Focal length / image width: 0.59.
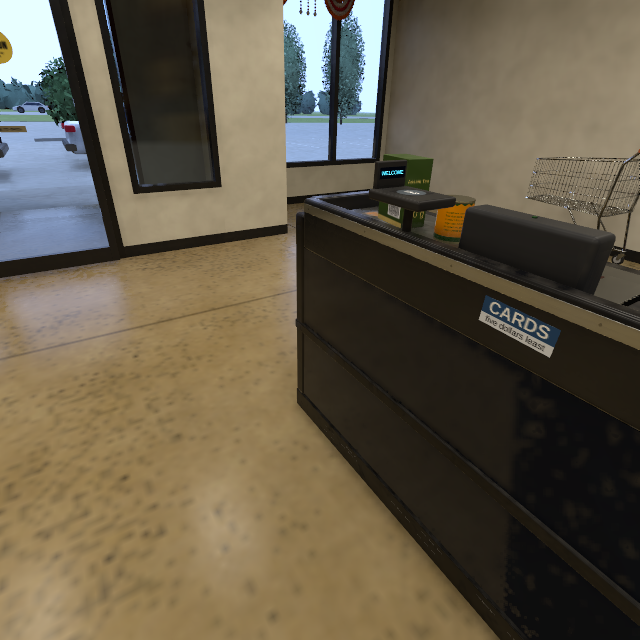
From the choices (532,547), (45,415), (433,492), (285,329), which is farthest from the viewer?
(285,329)

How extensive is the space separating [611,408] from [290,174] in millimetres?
5375

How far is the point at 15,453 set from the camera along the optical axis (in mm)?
1541

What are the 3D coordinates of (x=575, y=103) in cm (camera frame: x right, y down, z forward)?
(252.3, -213.8, 381.7)

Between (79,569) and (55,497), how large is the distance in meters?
0.325

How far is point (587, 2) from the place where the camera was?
3.547 m

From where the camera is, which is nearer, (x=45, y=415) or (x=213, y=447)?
(x=213, y=447)

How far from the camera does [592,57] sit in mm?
3614

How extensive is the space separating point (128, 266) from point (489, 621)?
337.8 cm

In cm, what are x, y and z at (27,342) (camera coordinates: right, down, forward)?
(-170.6, 13.1, 225.5)

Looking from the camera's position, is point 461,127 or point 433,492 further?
point 461,127

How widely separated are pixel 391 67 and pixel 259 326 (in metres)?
5.068

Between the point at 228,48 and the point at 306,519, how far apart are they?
11.980 feet

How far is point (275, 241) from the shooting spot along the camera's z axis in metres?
4.062

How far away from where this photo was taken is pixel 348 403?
56.21 inches

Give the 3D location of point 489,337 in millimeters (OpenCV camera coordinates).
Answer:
(362, 37, 825)

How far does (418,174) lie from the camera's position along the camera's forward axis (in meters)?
1.188

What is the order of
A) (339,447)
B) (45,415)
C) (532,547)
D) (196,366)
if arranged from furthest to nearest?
(196,366) > (45,415) > (339,447) > (532,547)

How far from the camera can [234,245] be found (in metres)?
3.916

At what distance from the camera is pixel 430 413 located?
1.054 m

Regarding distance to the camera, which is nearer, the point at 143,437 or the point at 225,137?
the point at 143,437

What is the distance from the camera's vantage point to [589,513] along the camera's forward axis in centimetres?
73.7

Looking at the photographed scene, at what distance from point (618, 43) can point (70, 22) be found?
4.470 m
